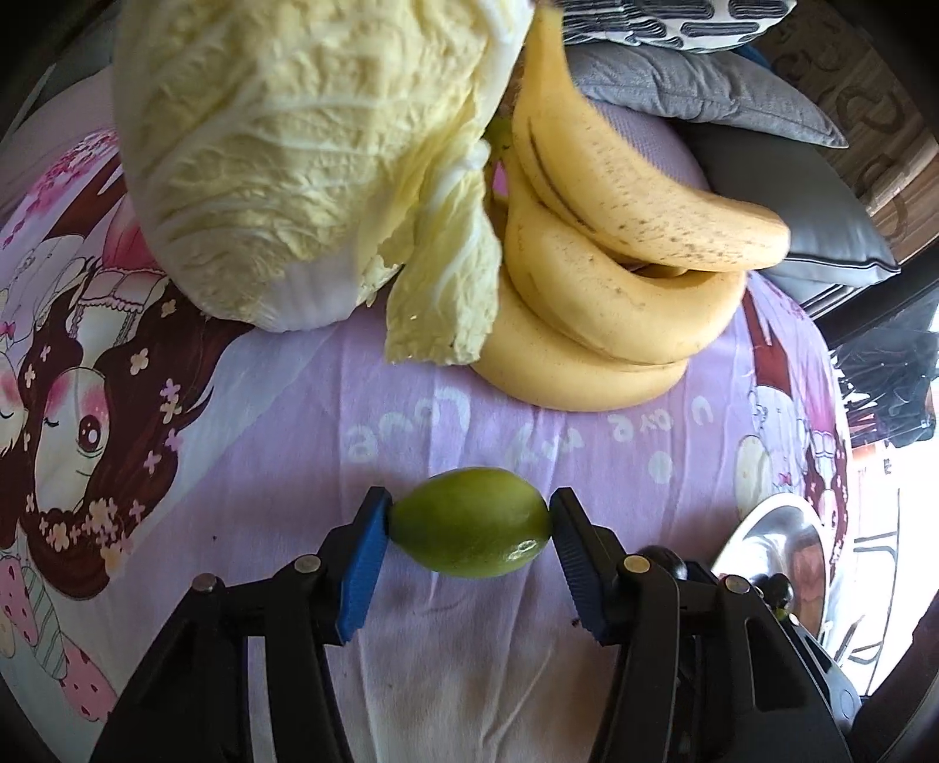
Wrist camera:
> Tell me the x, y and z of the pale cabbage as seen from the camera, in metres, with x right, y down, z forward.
(-0.027, -0.042, 0.045)
